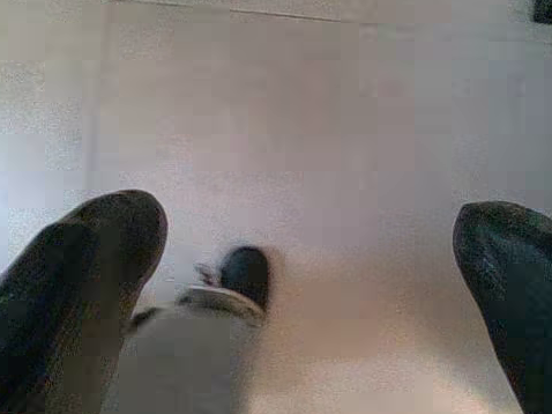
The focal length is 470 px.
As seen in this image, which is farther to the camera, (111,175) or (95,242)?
(111,175)

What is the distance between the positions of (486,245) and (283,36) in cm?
55.5

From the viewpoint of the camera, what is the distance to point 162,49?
592mm

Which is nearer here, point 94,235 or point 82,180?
point 94,235

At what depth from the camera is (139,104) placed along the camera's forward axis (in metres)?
0.594

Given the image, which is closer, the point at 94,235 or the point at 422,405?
the point at 94,235

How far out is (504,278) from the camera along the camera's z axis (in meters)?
0.084

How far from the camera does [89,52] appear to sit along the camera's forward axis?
0.590 meters

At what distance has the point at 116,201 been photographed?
0.088m

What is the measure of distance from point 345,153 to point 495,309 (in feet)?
1.735

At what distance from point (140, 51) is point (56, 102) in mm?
127

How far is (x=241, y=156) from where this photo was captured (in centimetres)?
60.1

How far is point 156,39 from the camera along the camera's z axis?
59.1cm

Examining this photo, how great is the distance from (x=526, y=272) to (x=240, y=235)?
20.95 inches

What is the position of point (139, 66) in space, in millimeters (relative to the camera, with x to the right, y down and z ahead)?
(-176, -181, 592)

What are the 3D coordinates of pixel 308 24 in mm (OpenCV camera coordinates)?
(42, -235, 595)

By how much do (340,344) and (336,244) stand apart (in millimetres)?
125

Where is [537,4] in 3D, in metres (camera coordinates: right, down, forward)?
(0.318, -0.247, 0.563)

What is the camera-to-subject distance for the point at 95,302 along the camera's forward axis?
0.072m

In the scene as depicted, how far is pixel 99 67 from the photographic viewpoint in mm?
591

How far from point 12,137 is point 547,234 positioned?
651mm
